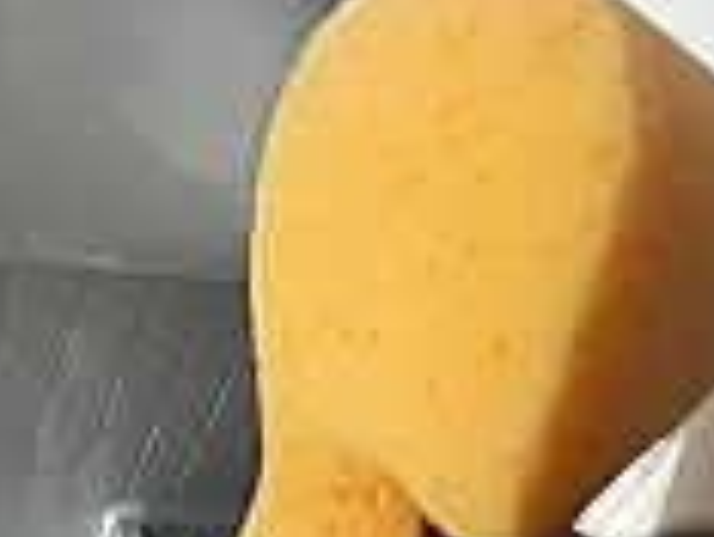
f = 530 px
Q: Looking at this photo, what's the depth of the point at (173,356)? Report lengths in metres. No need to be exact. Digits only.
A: 0.83
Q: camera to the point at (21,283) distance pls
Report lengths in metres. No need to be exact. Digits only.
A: 0.69
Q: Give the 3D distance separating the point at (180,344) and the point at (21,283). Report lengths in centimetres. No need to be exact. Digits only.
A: 22
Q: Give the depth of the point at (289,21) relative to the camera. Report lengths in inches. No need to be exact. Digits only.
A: 20
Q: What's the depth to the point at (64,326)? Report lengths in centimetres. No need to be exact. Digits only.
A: 73
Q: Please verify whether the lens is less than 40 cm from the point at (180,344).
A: no
